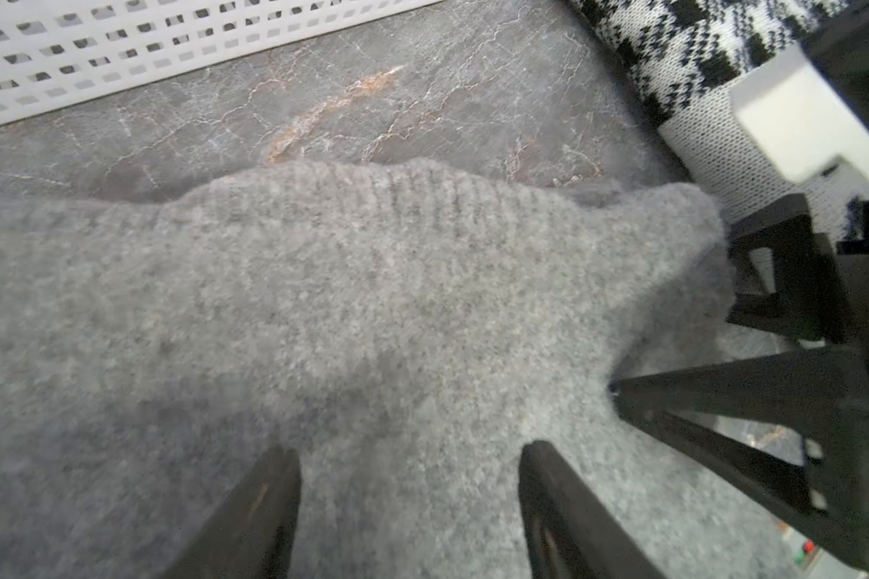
How big is the sideways gap from the hand to the white perforated basket @ (141,12), and which way (cm)? Count left as positive.
+9.6
wrist view, fingers at the white perforated basket @ (141,12), up or down?
up
How much reach is still needed along the approach axis to get level with the white perforated basket @ (141,12) (cm)?
10.3
